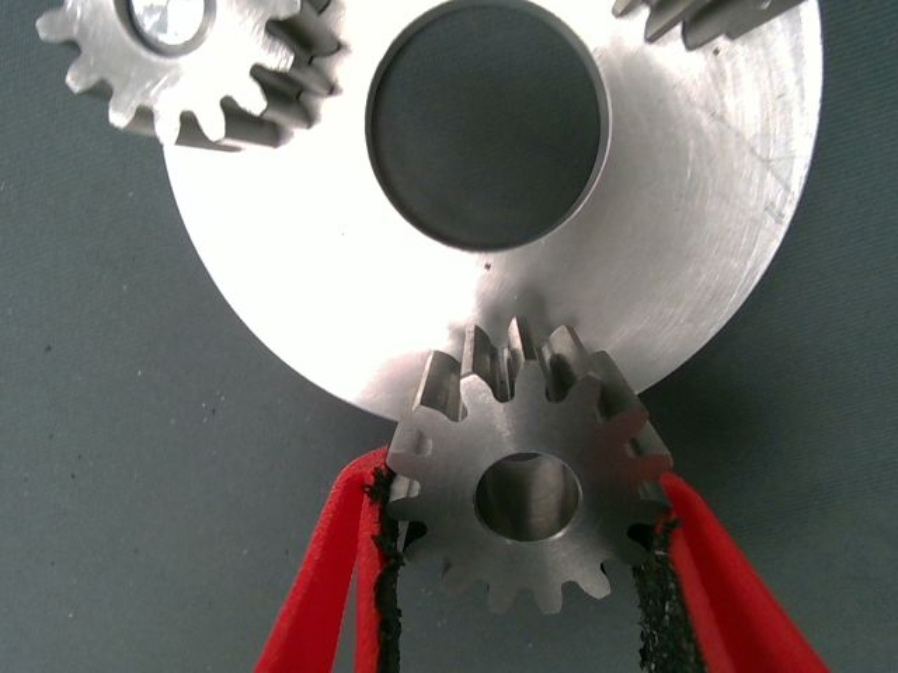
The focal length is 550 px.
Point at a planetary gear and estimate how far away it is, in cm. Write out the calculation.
Location: (550, 438)
Edges: (409, 412), (649, 524)
Size in the image = √((649 - 409)² + (524 - 412)²) = 265 px
True size ≈ 3.9 cm
Depth = focal length · true size / size in the image = 550 · 3.9 / 265 = 8.1 cm
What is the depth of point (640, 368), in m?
0.12
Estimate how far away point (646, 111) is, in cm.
10.7
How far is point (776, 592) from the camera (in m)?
0.15
